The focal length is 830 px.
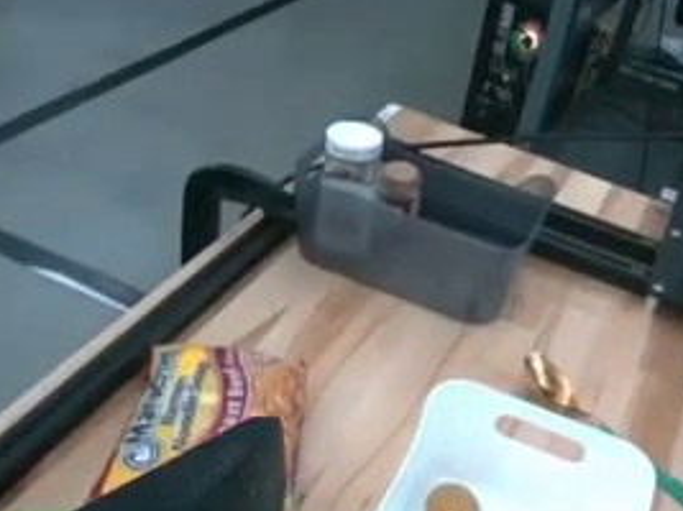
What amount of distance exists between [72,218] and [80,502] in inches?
73.53

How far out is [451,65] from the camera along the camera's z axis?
3486mm

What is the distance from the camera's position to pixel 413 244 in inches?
25.85

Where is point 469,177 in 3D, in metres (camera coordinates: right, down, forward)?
(0.123, -0.073, 0.780)

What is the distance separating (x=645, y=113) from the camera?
2.692 meters

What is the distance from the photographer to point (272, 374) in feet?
1.764

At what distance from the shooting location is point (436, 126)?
3.143 ft

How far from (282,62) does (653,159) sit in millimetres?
1490

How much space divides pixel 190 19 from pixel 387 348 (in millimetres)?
3087

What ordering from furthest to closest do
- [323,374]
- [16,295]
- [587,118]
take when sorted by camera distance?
[587,118] → [16,295] → [323,374]

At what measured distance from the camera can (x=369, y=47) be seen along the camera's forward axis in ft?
11.494

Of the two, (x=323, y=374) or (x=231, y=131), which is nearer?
(x=323, y=374)

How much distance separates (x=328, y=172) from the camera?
670 millimetres

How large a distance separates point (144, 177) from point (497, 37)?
121.3cm

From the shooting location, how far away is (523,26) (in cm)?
265.7

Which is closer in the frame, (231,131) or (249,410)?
(249,410)

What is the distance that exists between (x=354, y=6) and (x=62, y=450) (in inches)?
141.04

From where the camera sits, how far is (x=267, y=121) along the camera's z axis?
9.375ft

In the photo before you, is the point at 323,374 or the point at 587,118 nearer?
the point at 323,374

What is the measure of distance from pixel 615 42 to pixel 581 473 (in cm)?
278.2

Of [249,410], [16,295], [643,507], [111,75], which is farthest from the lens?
[111,75]

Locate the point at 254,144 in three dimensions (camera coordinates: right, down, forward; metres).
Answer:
(-0.260, -0.346, 2.715)

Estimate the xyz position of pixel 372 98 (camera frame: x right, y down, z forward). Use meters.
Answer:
(0.126, -0.574, 3.108)
